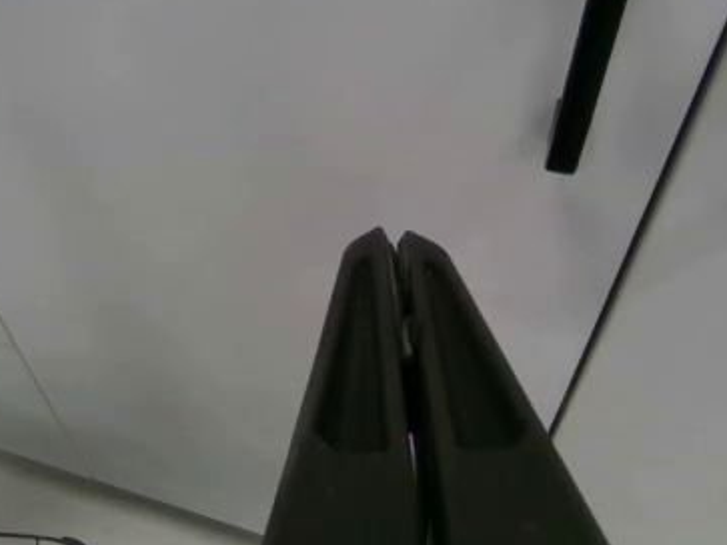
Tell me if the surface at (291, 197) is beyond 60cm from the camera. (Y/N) N
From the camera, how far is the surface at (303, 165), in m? 0.289m or so.
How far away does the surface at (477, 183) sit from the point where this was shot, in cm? That's 26.8cm.
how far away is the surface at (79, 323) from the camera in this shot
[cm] 45.1cm, roughly.
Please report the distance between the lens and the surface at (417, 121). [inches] It's about 10.1in away.
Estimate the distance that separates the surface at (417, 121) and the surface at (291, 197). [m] My estimate is 0.077m.
